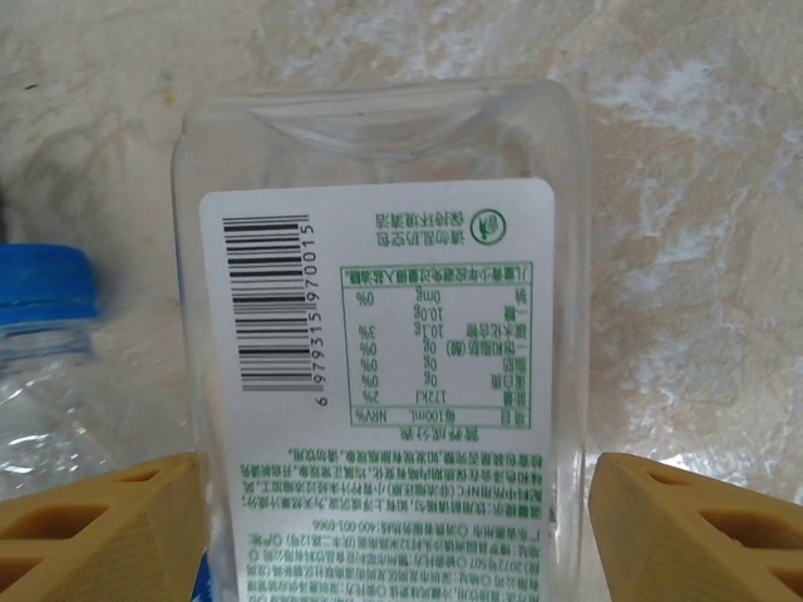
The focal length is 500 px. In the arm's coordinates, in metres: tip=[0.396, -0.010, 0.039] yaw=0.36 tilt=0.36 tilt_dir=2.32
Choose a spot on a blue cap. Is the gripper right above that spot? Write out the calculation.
Blue cap: at (45, 279)
Going straight down, the gripper lands at: (402, 476)
Offset right in the image ≈ -0.079 m
Offset up in the image ≈ 0.035 m
Image right, in the arm's axes = (cos(yaw), sin(yaw)) = (cos(0.36), sin(0.36)) = (0.936, 0.352)
Image up, in the arm's axes = (-sin(yaw), cos(yaw)) = (-0.352, 0.936)
Move = offset right × image right + offset up × image up = -0.079 × (0.936, 0.352) + 0.035 × (-0.352, 0.936) = (-0.086, 0.005) m
Goal = tip + move = (0.396, -0.010) + (-0.086, 0.005) = (0.310, -0.005) m
Length of the move = √((-0.086)² + 0.005²) = 0.086 m
Lined up (within 0.02 m)? 0.086 ≥ 0.02, so no
